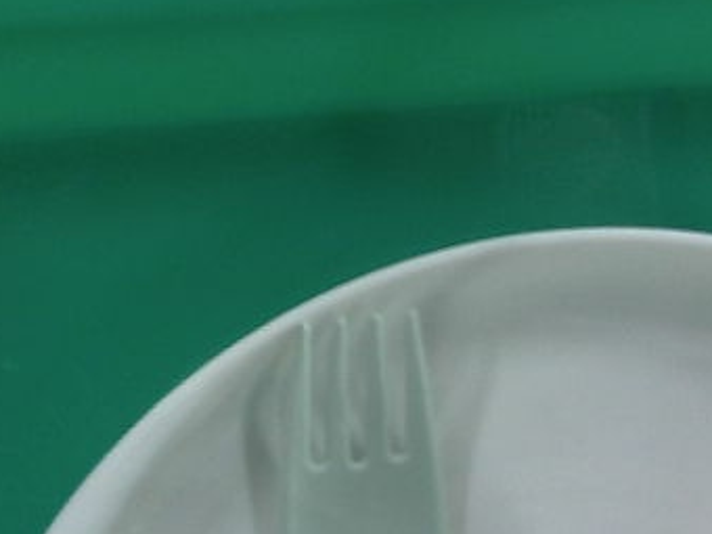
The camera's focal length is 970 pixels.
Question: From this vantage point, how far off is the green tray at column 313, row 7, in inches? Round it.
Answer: It's roughly 5 in from the lens.

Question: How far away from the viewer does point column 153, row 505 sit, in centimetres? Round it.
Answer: 14 cm.

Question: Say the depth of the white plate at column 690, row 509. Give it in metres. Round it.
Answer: The white plate at column 690, row 509 sits about 0.15 m away.

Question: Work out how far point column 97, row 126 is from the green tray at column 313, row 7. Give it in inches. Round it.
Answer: I'd say 2 in.

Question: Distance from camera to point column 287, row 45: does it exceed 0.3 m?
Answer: no

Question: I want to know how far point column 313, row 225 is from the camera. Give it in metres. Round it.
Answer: Around 0.15 m.

